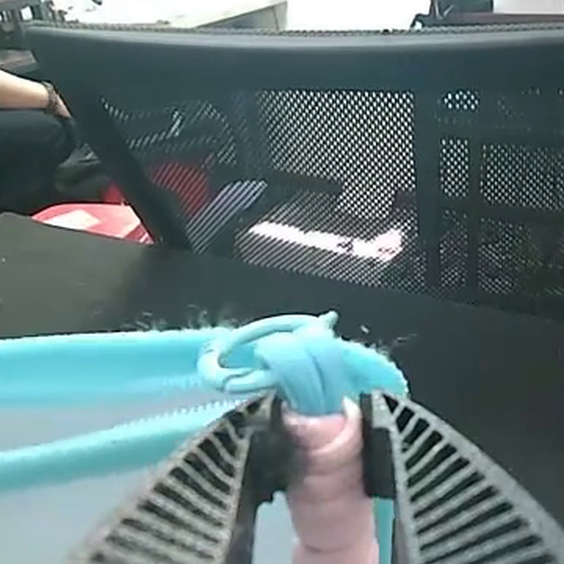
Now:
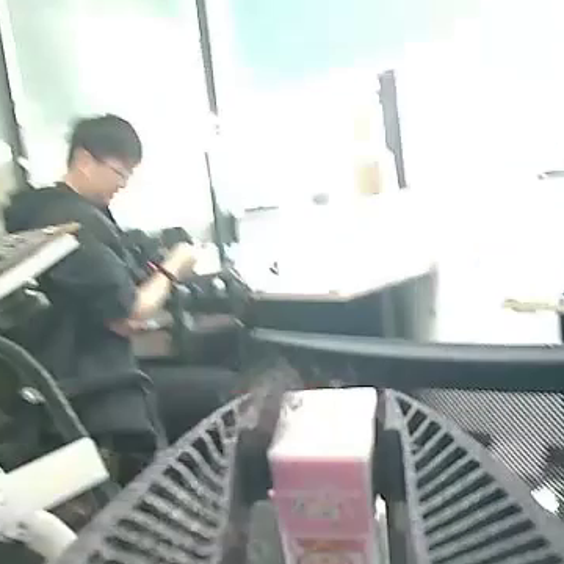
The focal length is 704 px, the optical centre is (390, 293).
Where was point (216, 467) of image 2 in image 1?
on the gripper
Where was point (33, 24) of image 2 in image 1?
out of view
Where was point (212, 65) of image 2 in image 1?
out of view
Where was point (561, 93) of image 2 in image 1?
out of view
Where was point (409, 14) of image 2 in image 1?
out of view
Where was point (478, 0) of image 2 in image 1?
out of view
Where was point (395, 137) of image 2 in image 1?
out of view
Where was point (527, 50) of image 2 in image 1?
out of view
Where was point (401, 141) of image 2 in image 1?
out of view
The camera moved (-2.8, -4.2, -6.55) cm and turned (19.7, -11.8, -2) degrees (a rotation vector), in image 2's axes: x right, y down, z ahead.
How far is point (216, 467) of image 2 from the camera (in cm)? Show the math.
In image 1: it moves with the camera, so can't triangulate
Depth by eye ≈ 11.3 cm
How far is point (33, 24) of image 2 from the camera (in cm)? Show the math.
In image 1: out of view, so can't triangulate
Depth by eye ≈ 257.0 cm
